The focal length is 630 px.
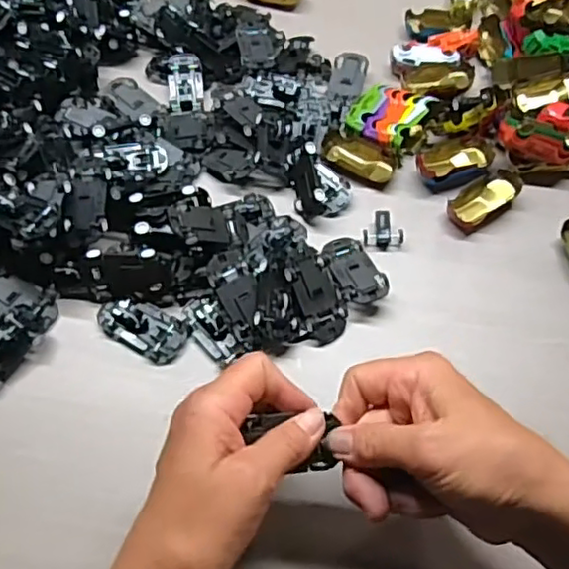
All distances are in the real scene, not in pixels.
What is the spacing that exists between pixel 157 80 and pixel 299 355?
0.981 feet

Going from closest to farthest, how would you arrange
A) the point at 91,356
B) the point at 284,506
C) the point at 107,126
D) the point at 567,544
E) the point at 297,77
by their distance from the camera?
1. the point at 567,544
2. the point at 284,506
3. the point at 91,356
4. the point at 107,126
5. the point at 297,77

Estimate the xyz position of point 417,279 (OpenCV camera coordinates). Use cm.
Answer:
(10.1, -0.5, 47.1)

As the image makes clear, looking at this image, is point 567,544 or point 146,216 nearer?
point 567,544

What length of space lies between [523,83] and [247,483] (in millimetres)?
446

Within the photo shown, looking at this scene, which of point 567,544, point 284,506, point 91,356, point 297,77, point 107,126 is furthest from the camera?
point 297,77

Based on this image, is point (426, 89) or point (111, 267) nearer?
point (111, 267)

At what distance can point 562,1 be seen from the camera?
575 mm

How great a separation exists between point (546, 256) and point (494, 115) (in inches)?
5.20

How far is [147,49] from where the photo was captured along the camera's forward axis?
0.59 metres

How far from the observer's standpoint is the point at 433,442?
30.1 centimetres

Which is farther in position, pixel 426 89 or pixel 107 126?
pixel 426 89

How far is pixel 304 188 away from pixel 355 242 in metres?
0.06

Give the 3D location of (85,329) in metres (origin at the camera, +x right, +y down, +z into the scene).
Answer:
(-0.139, 0.031, 0.451)

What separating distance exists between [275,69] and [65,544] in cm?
39.9

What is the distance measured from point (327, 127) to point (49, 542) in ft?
1.19

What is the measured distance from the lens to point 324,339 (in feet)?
1.46

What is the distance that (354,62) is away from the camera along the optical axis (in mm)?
564

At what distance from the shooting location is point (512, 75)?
0.55 m

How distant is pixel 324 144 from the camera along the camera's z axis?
517 millimetres

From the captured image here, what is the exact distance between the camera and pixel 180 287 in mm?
456

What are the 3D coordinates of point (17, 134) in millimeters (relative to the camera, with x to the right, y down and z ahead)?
(-200, -113, 470)

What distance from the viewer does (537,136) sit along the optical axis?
0.48 metres
